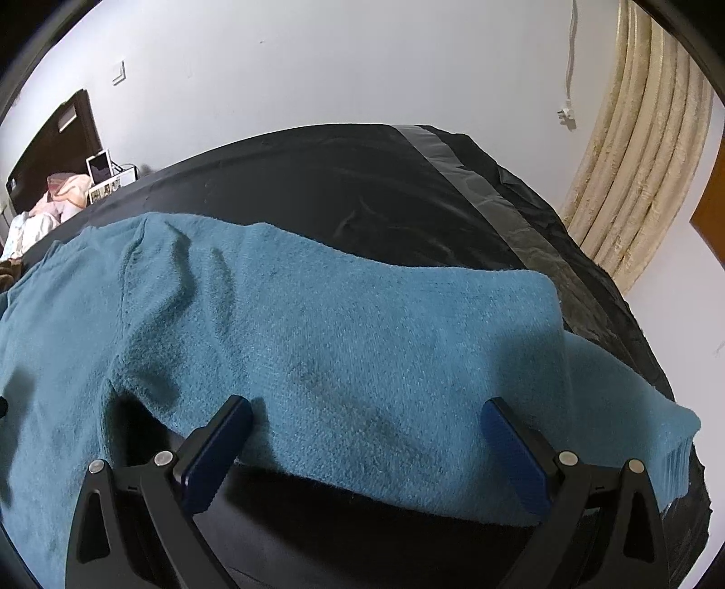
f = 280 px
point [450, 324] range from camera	5in
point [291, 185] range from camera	9in
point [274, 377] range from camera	4in
